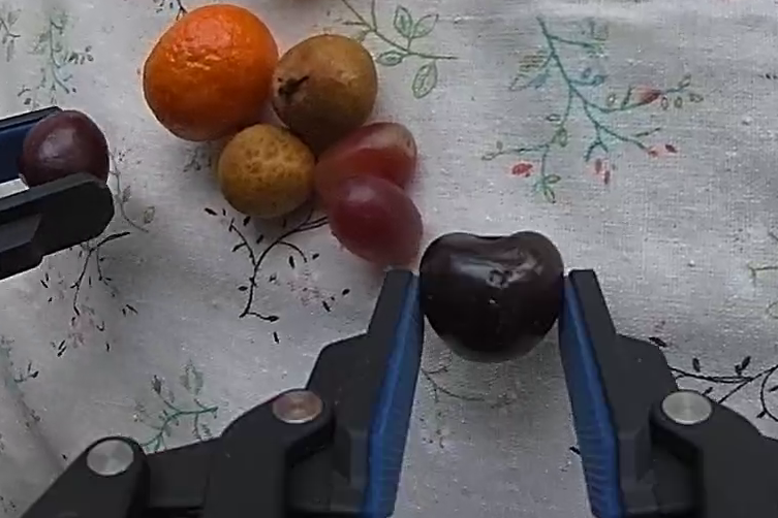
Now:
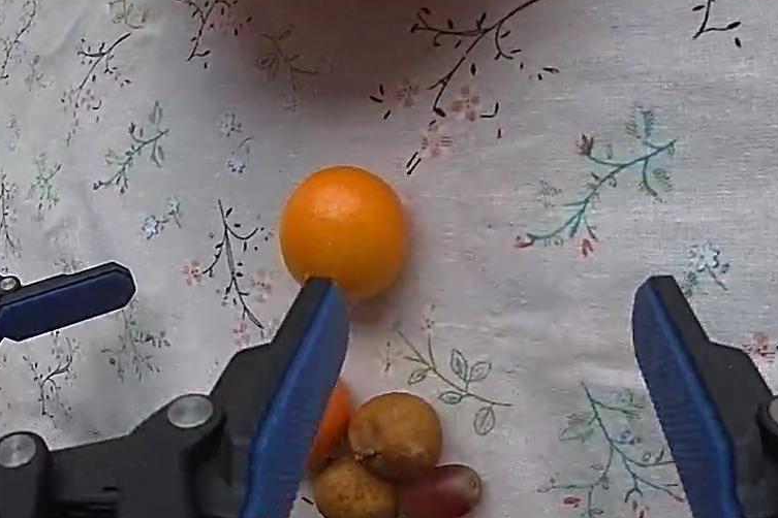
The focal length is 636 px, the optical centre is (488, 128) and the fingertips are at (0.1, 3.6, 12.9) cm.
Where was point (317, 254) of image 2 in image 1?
out of view
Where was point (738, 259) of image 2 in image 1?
out of view
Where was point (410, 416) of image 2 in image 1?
[347, 44]
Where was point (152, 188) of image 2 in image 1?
out of view
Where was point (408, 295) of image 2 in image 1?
out of view
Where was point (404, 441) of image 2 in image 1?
[336, 63]
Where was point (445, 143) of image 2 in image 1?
out of view
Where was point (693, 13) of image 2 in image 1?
out of view
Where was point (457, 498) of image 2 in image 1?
[386, 156]
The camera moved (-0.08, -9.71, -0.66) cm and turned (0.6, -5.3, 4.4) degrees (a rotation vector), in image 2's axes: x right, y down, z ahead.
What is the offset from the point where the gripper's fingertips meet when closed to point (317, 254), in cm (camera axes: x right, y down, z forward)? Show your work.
Match in image 1: out of view, so can't triangulate
Depth ≈ 16.8 cm
Right of the camera ≈ -4.7 cm
Down from the camera ≈ 3.5 cm
Offset = (right, down, depth) - fingertips = (-4.7, 3.5, 16.8) - (0.1, 3.6, 12.9) = (-4.8, -0.1, 3.9) cm
Between the fingers? no
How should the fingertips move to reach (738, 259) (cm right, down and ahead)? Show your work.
Match in image 1: out of view, so can't triangulate
Depth ≈ 15.5 cm
Right of the camera ≈ 6.5 cm
Down from the camera ≈ 3.4 cm
Offset = (right, down, depth) - fingertips = (6.5, 3.4, 15.5) - (0.1, 3.6, 12.9) = (6.4, -0.2, 2.6) cm
Between the fingers? no
